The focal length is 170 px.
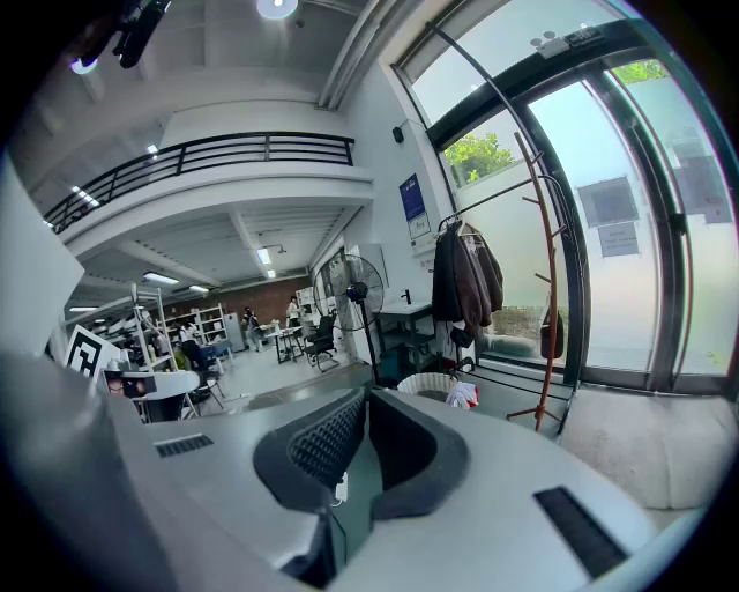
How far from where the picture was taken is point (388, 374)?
1832mm

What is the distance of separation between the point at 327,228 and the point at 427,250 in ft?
9.022

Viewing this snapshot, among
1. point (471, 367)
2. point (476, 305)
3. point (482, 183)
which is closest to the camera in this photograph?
point (476, 305)

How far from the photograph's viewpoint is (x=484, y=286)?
1135mm

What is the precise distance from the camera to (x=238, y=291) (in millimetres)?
5328

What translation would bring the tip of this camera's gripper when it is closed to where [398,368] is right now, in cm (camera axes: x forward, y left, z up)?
(171.3, -34.0, -68.7)

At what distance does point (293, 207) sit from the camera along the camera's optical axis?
8.348 ft

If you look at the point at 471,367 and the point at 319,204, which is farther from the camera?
the point at 319,204

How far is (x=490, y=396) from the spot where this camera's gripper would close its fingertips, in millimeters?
1597

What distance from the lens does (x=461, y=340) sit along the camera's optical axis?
1.403 meters

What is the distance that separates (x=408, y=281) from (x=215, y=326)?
21.878ft

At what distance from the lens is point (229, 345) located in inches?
157.47

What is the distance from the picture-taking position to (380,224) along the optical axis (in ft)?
7.746

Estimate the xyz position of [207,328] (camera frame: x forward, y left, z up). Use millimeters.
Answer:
(4894, 5788, -1018)

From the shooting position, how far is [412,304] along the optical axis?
1936 millimetres

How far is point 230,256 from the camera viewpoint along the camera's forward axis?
11.462 ft

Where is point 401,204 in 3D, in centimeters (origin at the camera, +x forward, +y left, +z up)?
(188.7, -38.7, 114.0)

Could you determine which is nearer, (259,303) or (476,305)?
(476,305)

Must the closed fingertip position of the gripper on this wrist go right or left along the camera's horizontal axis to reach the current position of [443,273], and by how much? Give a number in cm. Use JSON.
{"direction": "right", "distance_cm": 56.5}

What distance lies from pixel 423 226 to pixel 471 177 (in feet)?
2.418

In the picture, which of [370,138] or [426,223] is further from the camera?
[370,138]

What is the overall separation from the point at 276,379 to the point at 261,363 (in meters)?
1.420

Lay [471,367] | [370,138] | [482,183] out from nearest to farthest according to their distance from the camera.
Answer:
[482,183] → [471,367] → [370,138]

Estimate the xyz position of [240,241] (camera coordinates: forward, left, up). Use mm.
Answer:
(3018, 2629, 1226)

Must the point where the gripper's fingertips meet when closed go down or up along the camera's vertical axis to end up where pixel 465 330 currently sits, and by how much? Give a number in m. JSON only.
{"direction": "down", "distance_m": 0.202}

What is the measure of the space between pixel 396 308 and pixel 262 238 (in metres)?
3.220

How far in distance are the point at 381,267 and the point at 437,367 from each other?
59.39 inches
